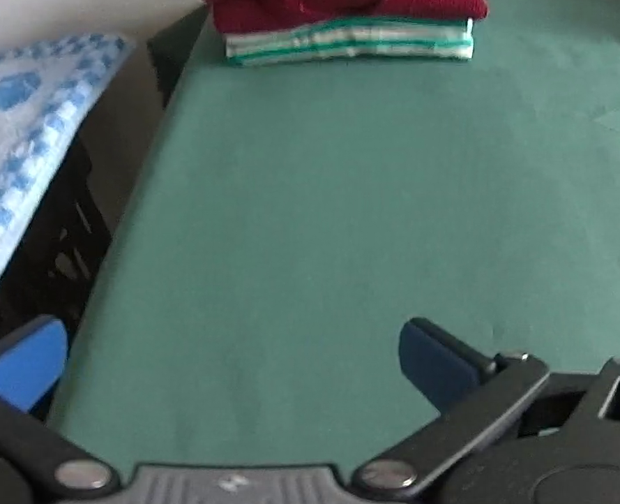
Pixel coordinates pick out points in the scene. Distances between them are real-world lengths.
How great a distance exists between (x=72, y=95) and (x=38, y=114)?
4.5cm

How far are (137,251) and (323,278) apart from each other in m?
0.132

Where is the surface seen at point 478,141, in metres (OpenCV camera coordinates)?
(0.140, -0.087, 0.409)

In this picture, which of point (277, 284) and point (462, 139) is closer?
point (277, 284)

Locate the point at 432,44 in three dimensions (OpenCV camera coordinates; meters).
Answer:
(0.122, -0.195, 0.466)

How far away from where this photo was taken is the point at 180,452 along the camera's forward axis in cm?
26.5

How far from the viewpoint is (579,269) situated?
12.74 inches

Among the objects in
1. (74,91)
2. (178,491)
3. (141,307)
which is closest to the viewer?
(178,491)

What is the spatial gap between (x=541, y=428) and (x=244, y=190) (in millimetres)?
315

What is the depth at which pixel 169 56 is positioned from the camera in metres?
0.680

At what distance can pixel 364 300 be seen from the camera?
0.322 metres

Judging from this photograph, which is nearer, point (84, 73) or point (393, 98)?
point (393, 98)

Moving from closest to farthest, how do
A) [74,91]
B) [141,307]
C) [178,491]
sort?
[178,491] < [141,307] < [74,91]

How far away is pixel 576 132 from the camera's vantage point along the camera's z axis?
41.0cm

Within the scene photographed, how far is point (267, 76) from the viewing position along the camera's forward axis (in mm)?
480

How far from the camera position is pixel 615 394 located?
3.63 inches

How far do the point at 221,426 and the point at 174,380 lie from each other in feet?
0.136

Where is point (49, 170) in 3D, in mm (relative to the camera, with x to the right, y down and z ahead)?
(-252, -76, 461)

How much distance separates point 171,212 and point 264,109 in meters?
0.136

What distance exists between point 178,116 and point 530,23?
0.413 meters

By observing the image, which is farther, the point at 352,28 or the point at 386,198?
the point at 352,28

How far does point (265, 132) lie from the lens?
1.403 feet

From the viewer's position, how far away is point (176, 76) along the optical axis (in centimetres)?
70.8
